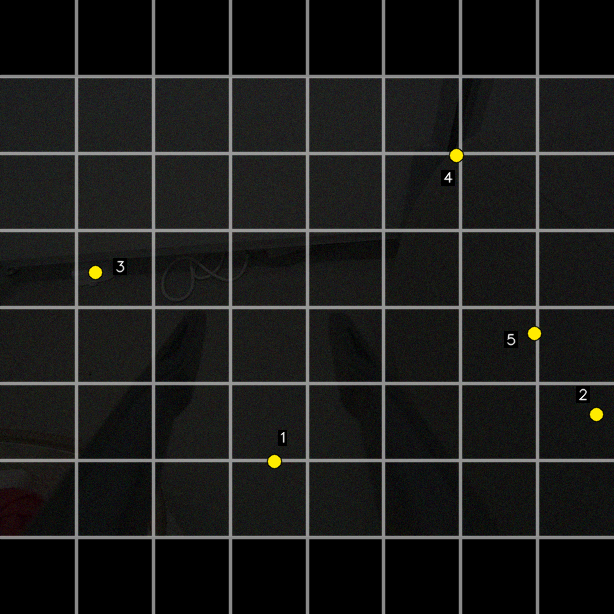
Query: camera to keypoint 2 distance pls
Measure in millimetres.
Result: 121
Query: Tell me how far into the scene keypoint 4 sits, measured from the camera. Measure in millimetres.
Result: 289
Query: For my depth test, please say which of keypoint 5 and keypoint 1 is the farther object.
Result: keypoint 1
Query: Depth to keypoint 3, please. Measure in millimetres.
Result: 687
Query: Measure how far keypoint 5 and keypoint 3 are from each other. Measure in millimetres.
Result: 816
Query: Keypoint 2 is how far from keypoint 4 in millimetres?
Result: 244
